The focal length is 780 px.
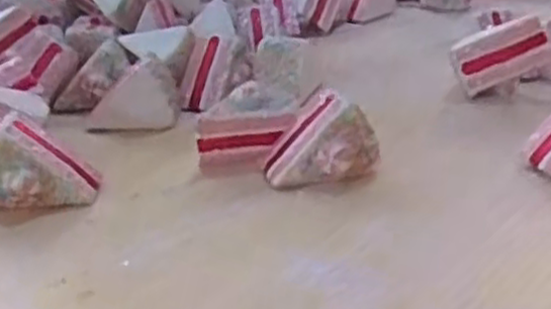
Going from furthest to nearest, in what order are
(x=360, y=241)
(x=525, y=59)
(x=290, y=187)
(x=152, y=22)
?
(x=152, y=22) > (x=525, y=59) > (x=290, y=187) > (x=360, y=241)

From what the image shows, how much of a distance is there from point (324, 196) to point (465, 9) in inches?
24.13

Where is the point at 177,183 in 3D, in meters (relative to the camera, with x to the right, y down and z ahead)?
(-0.080, 0.024, 0.634)

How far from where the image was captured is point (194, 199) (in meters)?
0.606

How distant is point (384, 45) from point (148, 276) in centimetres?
56.9

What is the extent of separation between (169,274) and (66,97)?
32.4 centimetres

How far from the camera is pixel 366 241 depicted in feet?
1.750

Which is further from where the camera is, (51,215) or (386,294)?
(51,215)

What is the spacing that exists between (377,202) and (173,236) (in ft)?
0.502

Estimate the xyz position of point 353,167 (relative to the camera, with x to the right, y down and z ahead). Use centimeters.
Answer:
(6.0, 1.0, 60.9)

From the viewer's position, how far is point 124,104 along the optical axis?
72.6 centimetres

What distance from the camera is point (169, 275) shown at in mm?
501

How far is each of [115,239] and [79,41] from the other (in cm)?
35.5

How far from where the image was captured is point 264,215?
57.8 centimetres

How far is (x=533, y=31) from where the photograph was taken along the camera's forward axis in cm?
75.5

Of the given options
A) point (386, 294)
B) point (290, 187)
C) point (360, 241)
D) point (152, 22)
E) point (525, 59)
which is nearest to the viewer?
point (386, 294)

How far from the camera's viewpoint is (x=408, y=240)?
21.05 inches

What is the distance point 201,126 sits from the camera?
2.048 ft

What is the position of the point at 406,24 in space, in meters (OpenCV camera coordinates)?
(0.178, -0.176, 1.064)

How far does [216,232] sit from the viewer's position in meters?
0.558

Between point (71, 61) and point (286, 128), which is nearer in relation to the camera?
point (286, 128)

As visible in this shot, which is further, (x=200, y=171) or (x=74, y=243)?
(x=200, y=171)

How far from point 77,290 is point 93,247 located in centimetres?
5.0
